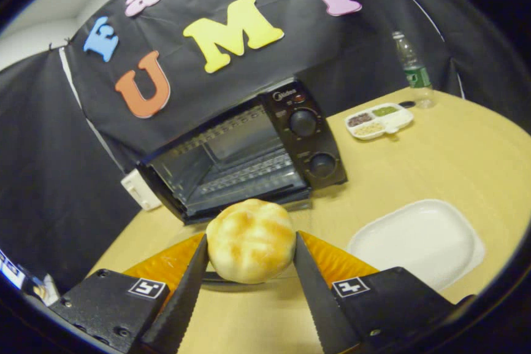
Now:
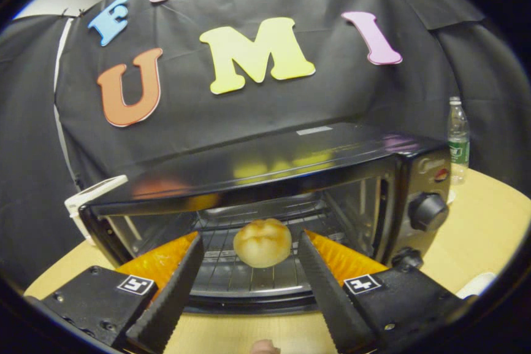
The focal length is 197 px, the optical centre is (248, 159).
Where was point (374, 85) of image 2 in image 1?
[339, 33]
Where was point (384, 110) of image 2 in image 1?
[356, 53]
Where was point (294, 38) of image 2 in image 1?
[258, 12]
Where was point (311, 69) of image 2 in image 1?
[280, 33]
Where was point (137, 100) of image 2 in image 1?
[153, 93]
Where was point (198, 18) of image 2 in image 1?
[175, 18]
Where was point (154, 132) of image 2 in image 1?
[175, 114]
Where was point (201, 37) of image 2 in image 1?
[184, 33]
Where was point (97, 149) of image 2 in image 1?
[134, 139]
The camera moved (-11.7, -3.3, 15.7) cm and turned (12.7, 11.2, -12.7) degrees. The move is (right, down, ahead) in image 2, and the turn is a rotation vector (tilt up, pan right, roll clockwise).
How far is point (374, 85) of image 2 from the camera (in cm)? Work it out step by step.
In image 1: (339, 33)
Lens distortion: too large to triangulate
Depth by eye: about 53.5 cm
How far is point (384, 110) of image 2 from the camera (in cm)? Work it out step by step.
In image 1: (356, 53)
Lens distortion: too large to triangulate
Depth by eye: about 54.6 cm
